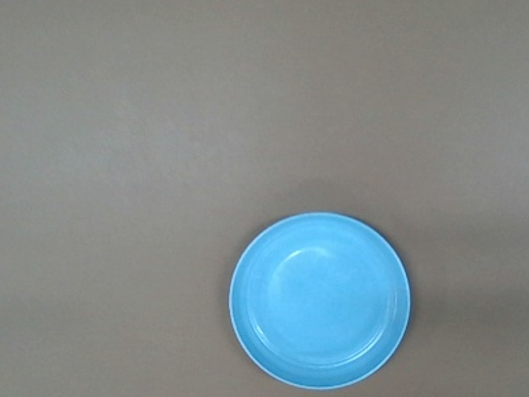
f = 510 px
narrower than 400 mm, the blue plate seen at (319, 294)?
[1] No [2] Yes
2
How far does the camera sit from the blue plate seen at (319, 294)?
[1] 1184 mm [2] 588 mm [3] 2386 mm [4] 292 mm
2
